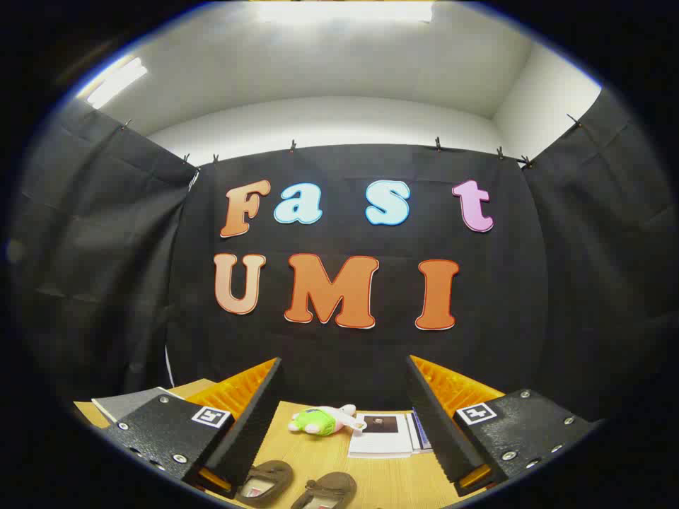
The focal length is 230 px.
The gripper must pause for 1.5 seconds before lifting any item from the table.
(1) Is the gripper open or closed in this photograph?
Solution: It is open
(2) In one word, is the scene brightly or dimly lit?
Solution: Brightly
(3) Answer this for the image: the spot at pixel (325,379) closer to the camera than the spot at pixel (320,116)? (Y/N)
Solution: Y.
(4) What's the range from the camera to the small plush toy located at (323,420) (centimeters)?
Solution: It's roughly 45.1 centimeters from the lens.
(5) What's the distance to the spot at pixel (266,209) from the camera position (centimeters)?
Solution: Looks like 107.3 centimeters.
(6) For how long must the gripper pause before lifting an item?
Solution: 1.5 seconds
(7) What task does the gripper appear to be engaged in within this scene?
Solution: Possibly approaching items on a table
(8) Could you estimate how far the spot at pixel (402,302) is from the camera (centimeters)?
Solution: 81.3 centimeters from the camera.
